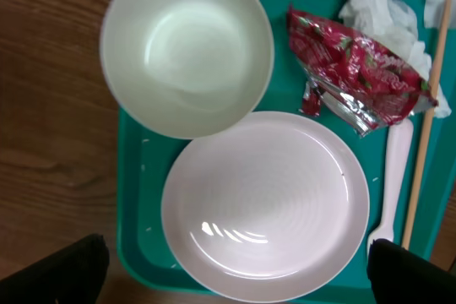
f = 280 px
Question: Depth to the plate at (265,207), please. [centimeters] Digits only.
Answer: 26.4

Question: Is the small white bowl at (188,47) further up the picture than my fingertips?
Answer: yes

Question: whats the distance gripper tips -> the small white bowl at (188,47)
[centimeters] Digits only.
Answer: 18.5

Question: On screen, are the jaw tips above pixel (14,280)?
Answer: yes

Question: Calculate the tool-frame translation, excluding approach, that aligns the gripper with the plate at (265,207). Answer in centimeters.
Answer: right by 2.6; down by 9.1

